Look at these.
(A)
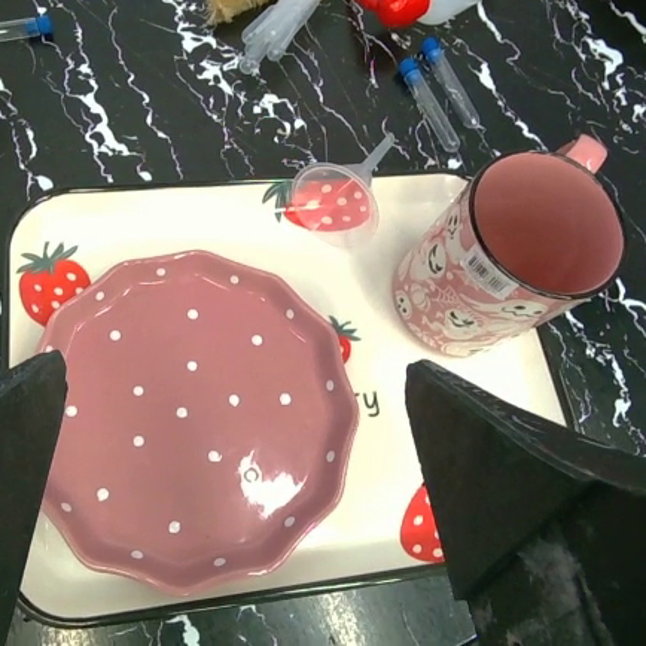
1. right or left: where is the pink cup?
right
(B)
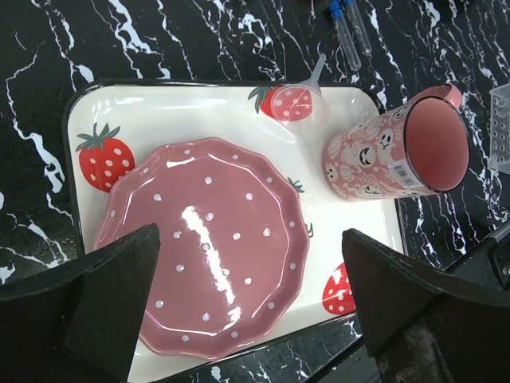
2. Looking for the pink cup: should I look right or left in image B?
right
